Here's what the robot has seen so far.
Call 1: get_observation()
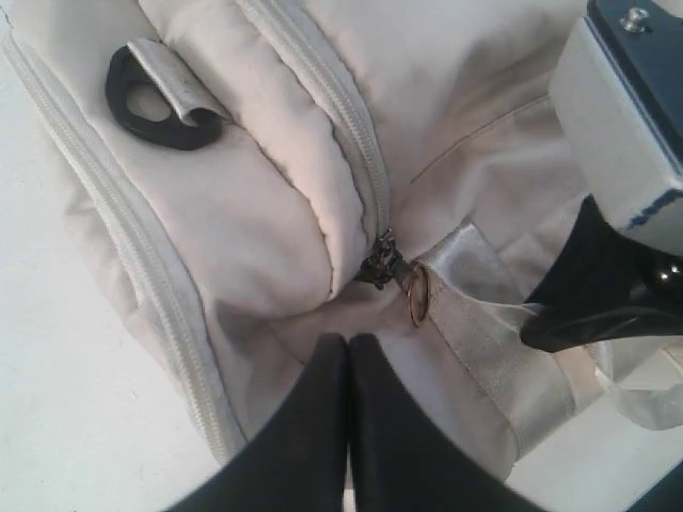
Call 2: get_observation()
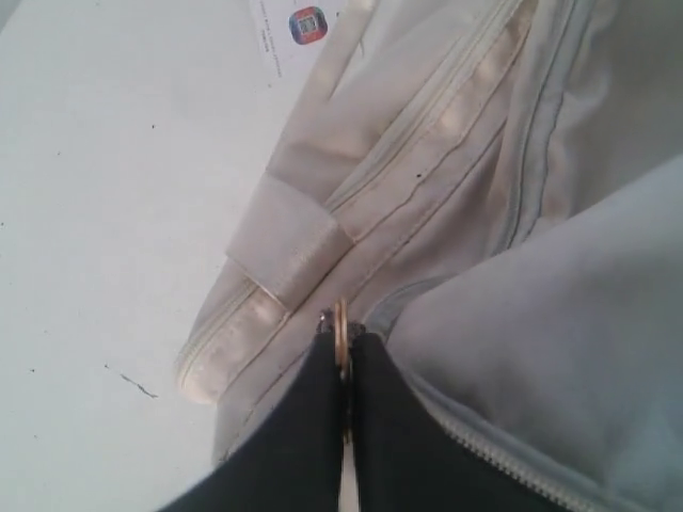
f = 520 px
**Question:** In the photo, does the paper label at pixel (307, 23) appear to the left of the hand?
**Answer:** yes

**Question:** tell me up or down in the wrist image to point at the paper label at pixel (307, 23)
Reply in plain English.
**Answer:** Going by the hand-eye camera, the hand must shift toward the paper label at pixel (307, 23) up.

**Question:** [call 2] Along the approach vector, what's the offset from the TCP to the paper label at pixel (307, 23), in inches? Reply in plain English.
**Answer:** Measured along the approach axis, the fingertips are short of the paper label at pixel (307, 23) by 11.2in.

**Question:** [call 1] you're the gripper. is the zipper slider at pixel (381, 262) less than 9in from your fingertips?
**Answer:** yes

